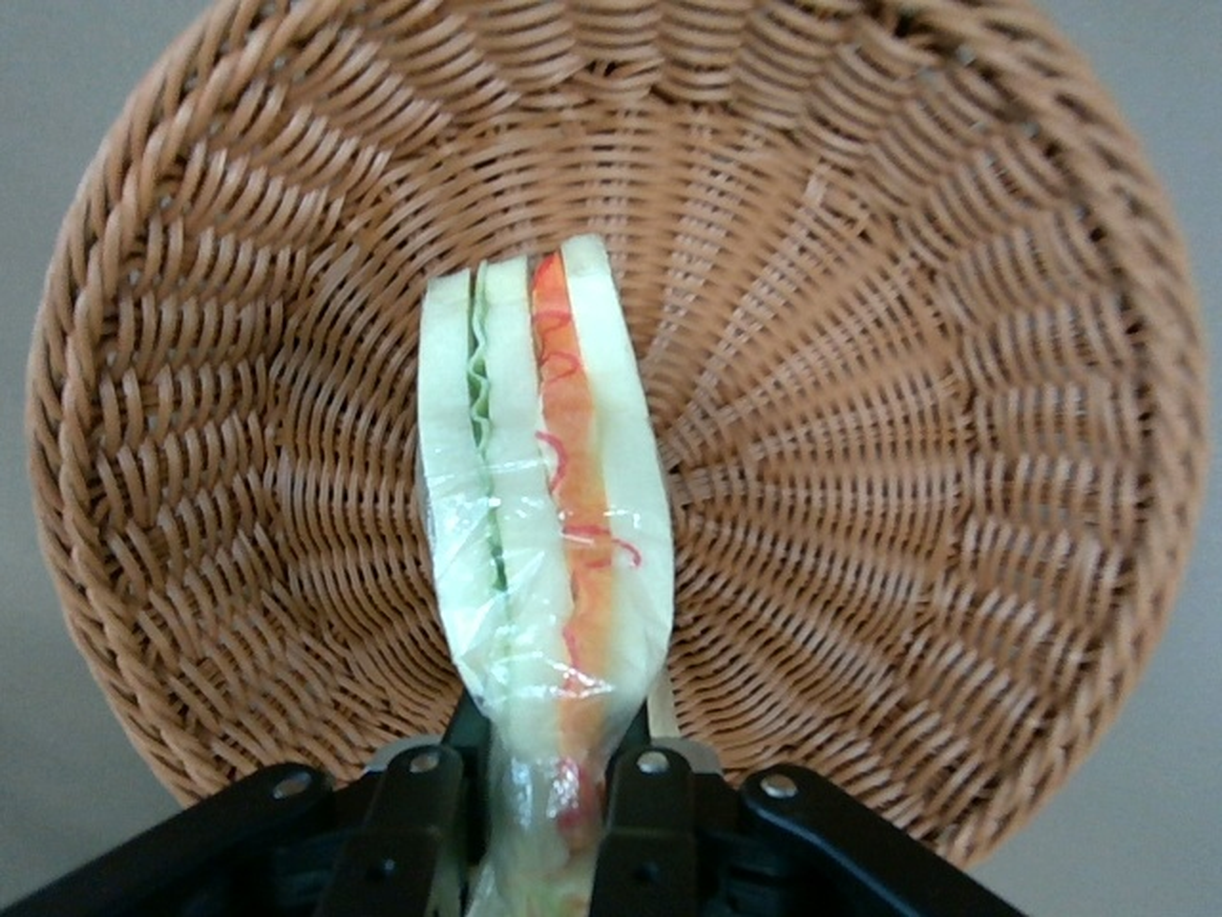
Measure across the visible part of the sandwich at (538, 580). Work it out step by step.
Physical size ≈ 4.5 cm
Opposite edges: (436, 592), (673, 565)
Size in pixels = √((673 − 436)² + (592 − 565)²) = 239 px
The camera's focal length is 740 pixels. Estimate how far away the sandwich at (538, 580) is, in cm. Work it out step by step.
Depth = focal length × physical size ÷ size in pixels = 740 × 4.5 ÷ 239 = 13.9 cm
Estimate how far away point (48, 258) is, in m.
0.224
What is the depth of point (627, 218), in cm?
21.0
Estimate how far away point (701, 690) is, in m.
0.244
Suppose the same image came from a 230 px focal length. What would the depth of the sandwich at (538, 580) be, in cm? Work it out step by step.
Depth = focal length × physical size ÷ size in pixels = 230 × 4.5 ÷ 239 = 4.3 cm
